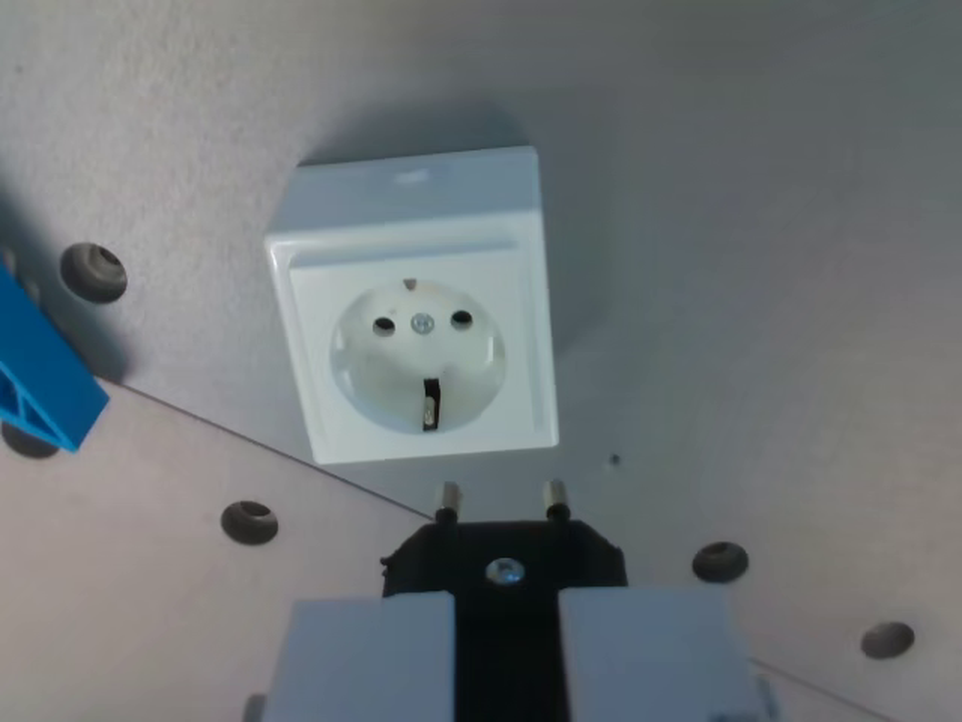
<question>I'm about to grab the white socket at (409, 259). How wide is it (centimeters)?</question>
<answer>Around 5.9 centimeters, I'd say.</answer>
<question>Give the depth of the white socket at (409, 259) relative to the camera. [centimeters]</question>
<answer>Roughly 19.7 centimeters.</answer>
